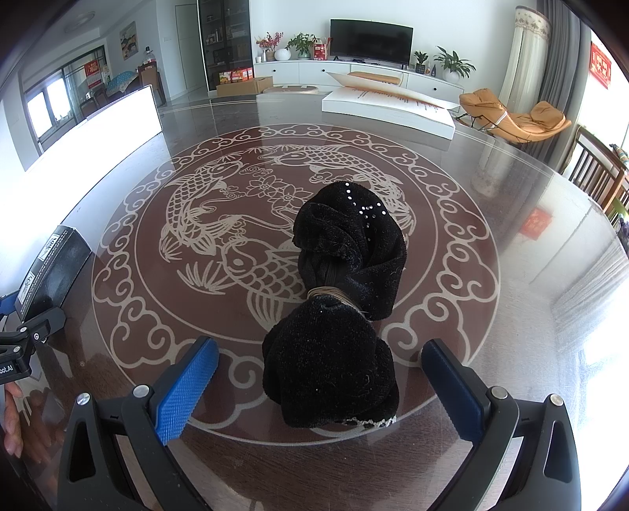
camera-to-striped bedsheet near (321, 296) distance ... No striped bedsheet visible
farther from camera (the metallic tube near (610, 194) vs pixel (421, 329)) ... Not visible
flat white box pixel ... (389, 110)
